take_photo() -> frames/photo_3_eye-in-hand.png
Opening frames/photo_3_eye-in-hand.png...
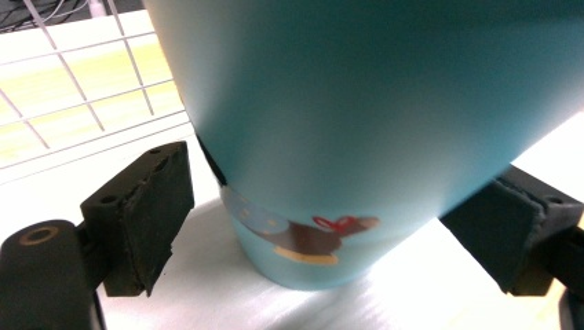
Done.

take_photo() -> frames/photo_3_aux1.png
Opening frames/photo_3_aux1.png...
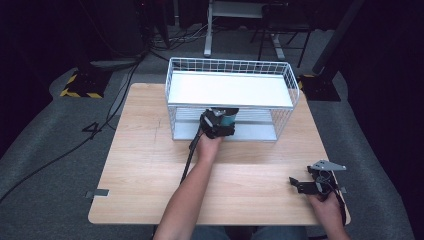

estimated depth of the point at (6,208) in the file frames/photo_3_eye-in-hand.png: 12.6 cm
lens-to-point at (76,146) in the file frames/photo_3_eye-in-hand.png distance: 18.9 cm
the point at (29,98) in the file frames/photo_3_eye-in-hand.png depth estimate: 21.1 cm
